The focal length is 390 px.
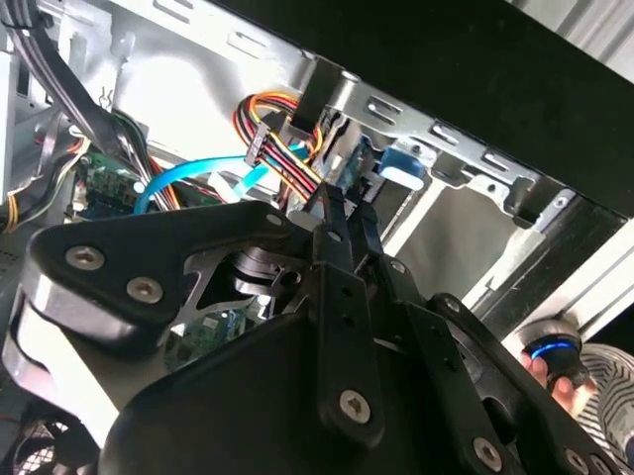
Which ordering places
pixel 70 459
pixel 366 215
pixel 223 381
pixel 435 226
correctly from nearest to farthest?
pixel 223 381 < pixel 366 215 < pixel 435 226 < pixel 70 459

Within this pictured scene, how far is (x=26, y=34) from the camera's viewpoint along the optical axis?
0.14 m

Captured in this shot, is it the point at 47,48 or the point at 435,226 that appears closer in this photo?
the point at 47,48

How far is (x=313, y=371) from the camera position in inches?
2.70

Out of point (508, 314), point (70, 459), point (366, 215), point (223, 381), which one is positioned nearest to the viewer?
point (223, 381)

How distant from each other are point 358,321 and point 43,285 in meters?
0.06

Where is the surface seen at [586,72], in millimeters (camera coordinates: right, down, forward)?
(82, -49, 117)

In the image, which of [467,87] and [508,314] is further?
[508,314]

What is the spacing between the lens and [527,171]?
0.14 meters

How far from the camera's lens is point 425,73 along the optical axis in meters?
0.12

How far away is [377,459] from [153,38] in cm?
29.3

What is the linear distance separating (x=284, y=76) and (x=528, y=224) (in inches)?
4.15

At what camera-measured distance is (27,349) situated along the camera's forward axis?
0.07m

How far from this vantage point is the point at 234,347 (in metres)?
0.07

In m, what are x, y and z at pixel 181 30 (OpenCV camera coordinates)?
(-0.039, -0.060, 0.114)

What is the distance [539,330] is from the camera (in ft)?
1.35

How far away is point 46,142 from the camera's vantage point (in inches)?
8.71

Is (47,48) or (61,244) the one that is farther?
(47,48)

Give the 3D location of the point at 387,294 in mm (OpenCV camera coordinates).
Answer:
(20, 16, 110)

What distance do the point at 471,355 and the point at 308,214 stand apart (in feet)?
0.21

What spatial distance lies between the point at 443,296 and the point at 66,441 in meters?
0.36

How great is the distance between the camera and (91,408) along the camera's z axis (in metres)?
0.07

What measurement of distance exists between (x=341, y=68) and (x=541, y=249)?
0.11 m
